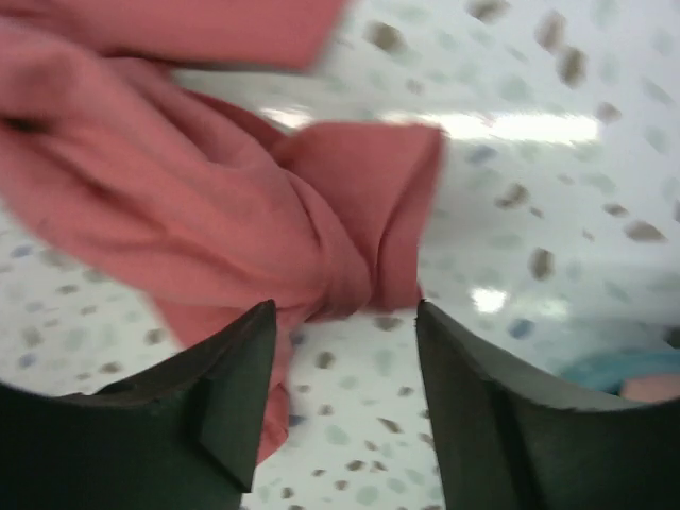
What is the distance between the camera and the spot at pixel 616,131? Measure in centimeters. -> 24.4 centimeters
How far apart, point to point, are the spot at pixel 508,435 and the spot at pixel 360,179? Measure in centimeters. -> 21.2 centimeters
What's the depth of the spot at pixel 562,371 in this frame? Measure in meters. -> 0.279 meters
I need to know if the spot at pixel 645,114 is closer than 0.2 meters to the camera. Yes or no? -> no
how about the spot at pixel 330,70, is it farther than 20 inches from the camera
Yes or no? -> no
